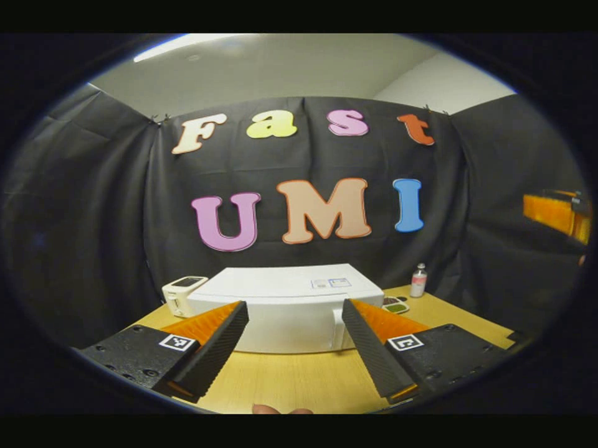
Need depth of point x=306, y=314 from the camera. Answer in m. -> 0.31 metres
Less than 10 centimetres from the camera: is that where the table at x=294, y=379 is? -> no
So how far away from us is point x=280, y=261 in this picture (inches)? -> 27 inches
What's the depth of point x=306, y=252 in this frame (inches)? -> 27 inches
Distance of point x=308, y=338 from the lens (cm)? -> 32 centimetres
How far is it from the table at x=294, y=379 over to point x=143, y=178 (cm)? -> 100 centimetres
